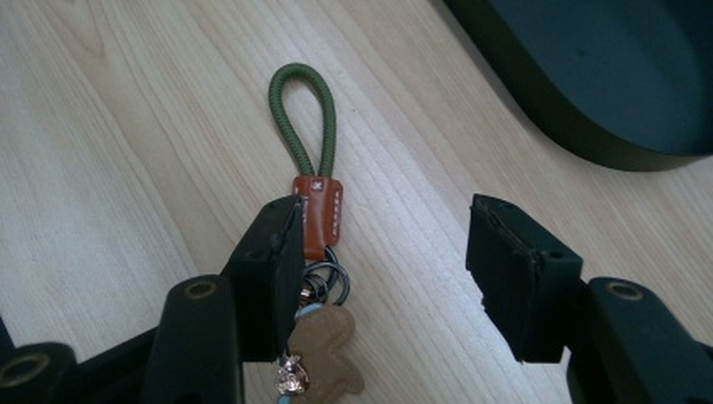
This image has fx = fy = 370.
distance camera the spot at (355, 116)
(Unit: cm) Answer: 19.8 cm
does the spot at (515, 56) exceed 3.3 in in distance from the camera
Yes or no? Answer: Yes
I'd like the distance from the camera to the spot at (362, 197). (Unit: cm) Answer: 18.9 cm
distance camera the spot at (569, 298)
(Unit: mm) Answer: 70 mm
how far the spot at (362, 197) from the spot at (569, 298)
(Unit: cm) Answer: 12.7 cm
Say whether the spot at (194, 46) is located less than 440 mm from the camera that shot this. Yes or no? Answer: Yes
